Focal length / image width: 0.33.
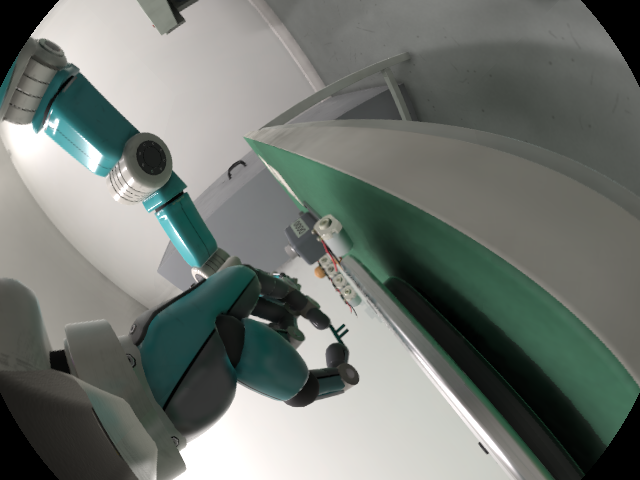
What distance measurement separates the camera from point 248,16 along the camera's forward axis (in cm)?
90.3

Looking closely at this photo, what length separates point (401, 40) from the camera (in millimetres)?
588

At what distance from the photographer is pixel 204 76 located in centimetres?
105.8

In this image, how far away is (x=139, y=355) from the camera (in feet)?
0.097

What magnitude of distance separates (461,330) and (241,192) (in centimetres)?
85.5

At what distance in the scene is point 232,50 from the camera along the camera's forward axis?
40.49 inches

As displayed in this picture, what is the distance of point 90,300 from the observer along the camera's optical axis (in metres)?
1.023

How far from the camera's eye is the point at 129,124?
161mm

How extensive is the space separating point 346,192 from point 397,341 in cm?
61.0

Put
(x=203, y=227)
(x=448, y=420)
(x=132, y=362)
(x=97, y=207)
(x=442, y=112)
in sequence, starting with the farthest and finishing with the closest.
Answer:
(x=97, y=207), (x=442, y=112), (x=448, y=420), (x=203, y=227), (x=132, y=362)

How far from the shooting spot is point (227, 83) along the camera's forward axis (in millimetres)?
1157

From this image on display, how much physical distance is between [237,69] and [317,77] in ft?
2.057

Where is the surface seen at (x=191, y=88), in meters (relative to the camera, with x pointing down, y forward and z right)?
(-1.088, 1.065, -0.923)

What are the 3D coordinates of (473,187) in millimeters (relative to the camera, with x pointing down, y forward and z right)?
(-10, 34, 30)

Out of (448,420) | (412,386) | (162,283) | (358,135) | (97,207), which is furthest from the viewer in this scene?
(162,283)

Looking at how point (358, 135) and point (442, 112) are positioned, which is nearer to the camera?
point (358, 135)

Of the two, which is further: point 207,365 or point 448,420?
point 448,420

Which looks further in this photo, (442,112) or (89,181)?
(89,181)

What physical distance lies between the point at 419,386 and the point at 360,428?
19.9cm

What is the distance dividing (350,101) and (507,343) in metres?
1.174

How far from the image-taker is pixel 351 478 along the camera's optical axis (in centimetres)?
30.7

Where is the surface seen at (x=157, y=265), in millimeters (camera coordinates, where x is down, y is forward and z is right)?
(235, 1561, -1495)

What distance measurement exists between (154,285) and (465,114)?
2.630 metres
